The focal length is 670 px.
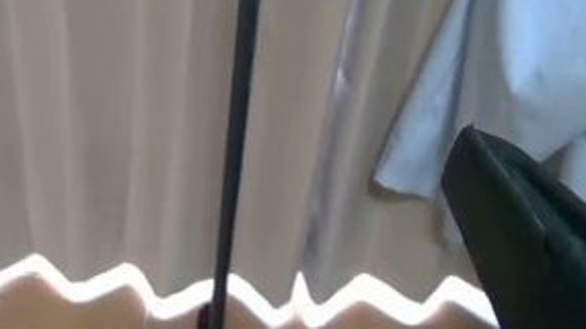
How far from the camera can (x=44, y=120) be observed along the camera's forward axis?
1.07 m

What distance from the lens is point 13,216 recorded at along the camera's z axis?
1.22 meters

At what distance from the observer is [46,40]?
38.32 inches

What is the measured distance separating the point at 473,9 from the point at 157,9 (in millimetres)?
452

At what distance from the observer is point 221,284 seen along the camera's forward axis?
966 millimetres

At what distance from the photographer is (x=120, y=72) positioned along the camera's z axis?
1.03 m

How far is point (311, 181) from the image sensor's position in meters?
1.16

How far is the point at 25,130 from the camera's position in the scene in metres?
1.10

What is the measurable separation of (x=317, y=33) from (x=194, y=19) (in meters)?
0.18

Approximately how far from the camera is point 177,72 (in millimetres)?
1009

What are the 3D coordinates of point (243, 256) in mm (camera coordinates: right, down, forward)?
(-97, 177, 1294)

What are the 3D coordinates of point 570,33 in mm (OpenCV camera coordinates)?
(349, -167, 959)

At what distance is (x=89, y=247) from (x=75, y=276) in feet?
0.29

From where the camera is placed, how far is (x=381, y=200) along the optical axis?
1.25m

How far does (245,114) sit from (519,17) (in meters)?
0.40

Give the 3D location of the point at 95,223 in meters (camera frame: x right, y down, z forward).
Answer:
(-0.370, 0.111, 1.219)
